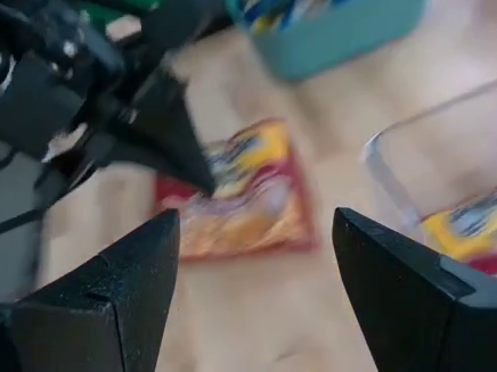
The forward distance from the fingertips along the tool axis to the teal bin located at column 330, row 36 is 294 millimeters.
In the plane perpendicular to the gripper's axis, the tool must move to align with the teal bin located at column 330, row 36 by 86 millimeters to the right and 45 millimeters up.
